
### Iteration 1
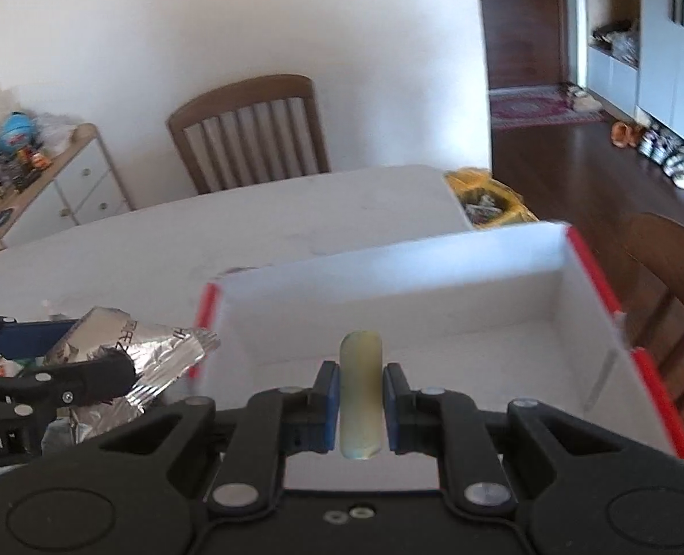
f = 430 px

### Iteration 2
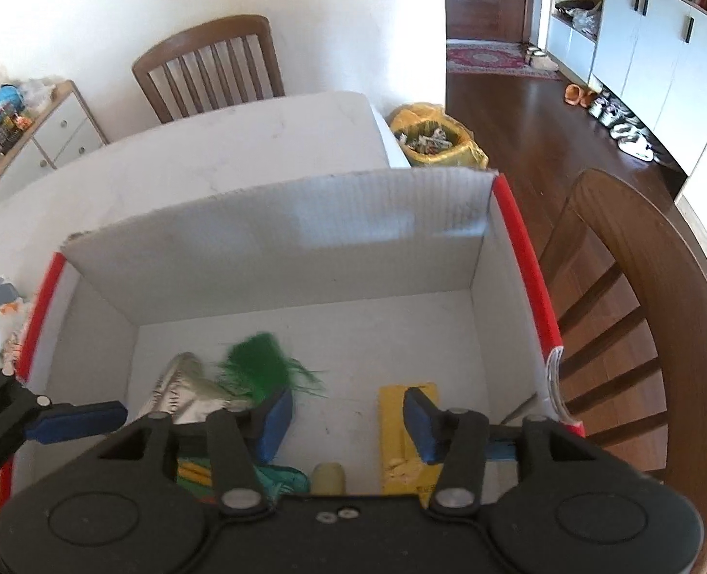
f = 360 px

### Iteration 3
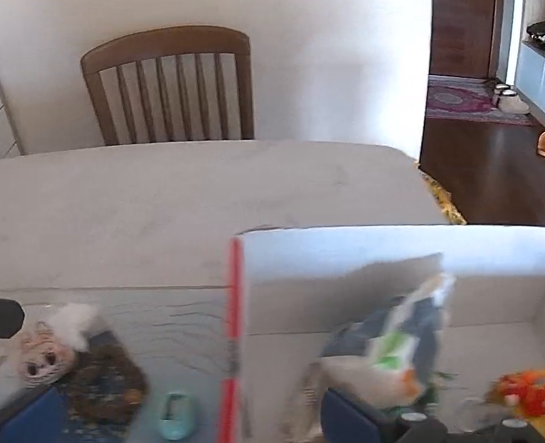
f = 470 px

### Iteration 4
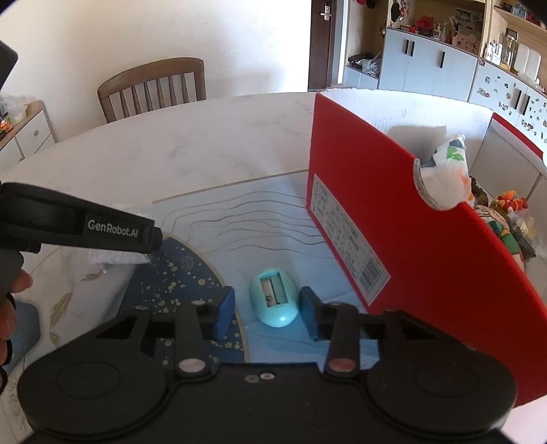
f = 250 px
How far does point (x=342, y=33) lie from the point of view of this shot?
206.6 centimeters.
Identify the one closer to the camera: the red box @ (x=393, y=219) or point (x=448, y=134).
The red box @ (x=393, y=219).
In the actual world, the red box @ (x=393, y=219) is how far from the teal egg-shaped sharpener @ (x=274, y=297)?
7.6 centimeters.
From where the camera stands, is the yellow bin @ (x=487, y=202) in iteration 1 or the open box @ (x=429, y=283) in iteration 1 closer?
The open box.
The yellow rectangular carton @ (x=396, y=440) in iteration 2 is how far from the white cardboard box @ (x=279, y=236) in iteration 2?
12.7 centimeters.
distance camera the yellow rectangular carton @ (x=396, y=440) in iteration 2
17.0 centimeters.
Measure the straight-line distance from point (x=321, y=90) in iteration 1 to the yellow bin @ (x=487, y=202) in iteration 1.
62.6 centimeters.
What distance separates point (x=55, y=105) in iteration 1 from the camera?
114.9 centimeters.
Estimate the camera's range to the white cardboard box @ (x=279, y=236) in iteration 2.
20.0 centimeters.
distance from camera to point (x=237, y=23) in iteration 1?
104.5 centimeters.
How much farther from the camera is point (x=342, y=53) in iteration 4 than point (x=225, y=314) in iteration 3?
183.8 centimeters.
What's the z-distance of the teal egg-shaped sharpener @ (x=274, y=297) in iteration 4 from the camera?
13.6 centimeters.
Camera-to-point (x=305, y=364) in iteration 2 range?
23.4 centimeters.
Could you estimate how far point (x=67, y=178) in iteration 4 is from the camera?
28.3 centimeters.
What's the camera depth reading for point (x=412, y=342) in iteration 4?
6.2 centimeters.
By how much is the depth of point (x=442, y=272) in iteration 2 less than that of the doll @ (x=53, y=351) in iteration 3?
11.3 centimeters.
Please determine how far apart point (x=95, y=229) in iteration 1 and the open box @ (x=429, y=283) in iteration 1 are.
64.3 centimeters.
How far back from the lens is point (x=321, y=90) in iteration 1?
119.8 centimeters.
